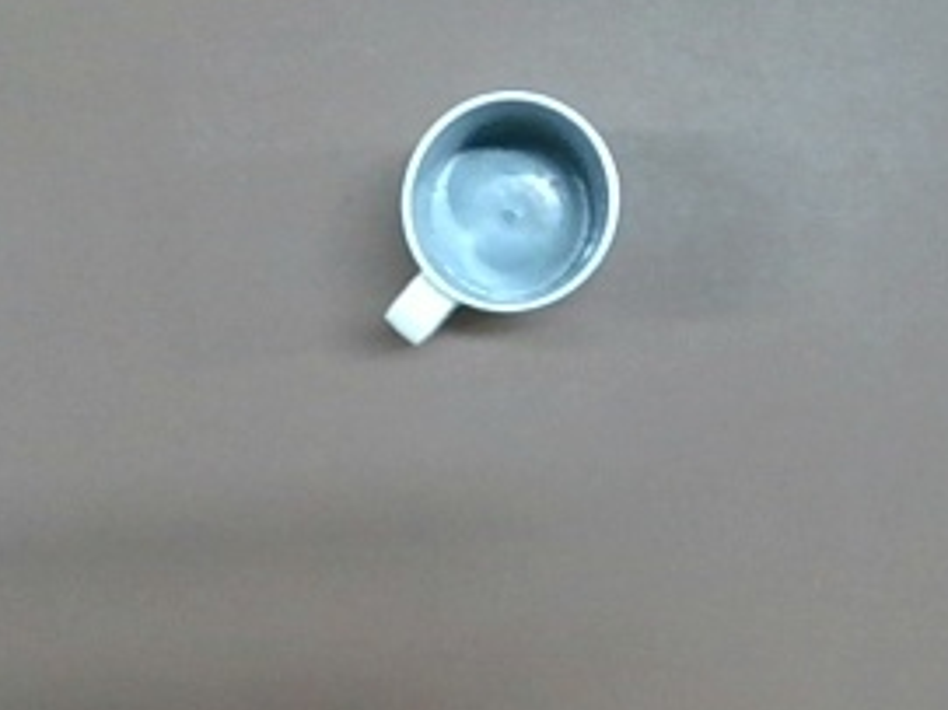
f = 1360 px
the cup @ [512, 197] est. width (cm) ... 8.9
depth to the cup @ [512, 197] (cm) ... 59.2
